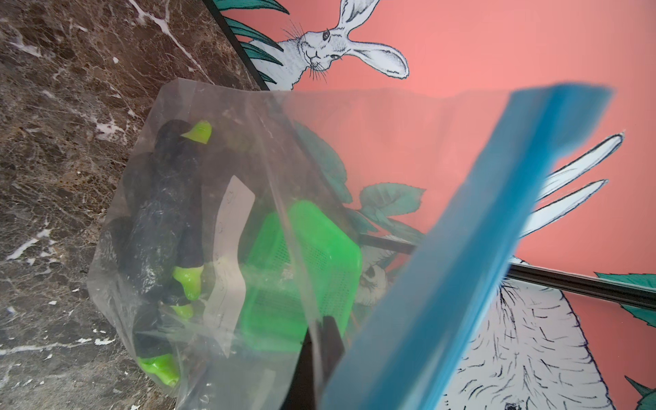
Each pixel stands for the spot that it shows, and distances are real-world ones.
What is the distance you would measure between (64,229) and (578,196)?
0.807 m

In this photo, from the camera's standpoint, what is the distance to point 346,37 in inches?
15.24

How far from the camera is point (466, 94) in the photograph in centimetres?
37.1

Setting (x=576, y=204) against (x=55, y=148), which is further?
(x=576, y=204)

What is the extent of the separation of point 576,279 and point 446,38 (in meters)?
0.680

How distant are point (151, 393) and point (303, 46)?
1.975ft

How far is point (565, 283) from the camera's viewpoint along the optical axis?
600 millimetres

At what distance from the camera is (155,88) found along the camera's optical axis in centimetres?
33.4

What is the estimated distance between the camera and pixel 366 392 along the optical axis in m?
0.054

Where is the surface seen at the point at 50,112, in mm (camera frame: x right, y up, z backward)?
(-305, 90, -258)

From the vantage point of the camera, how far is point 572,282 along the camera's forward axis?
0.595 metres

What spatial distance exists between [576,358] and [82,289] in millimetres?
950

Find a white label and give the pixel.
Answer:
(230,255)

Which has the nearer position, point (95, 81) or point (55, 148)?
point (55, 148)

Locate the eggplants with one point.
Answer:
(159,213)

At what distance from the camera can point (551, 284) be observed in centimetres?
61.4

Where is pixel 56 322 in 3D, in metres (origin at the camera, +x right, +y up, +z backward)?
(-0.316, -0.139, -0.273)

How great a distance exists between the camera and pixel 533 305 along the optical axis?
616mm

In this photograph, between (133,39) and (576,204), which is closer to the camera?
(133,39)
